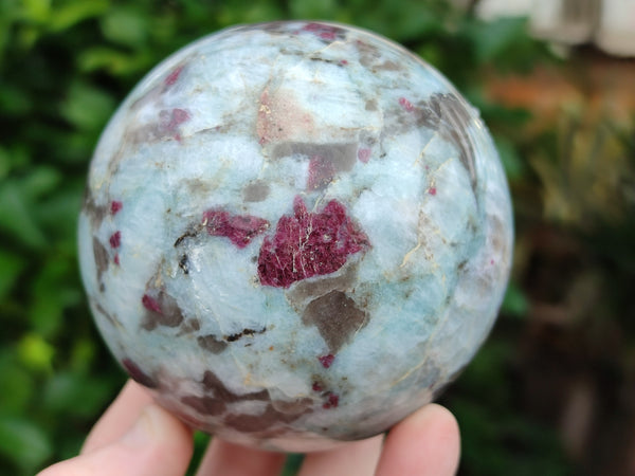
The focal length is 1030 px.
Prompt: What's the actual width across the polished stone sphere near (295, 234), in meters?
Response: 0.084

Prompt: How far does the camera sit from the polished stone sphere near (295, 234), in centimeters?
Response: 19.5

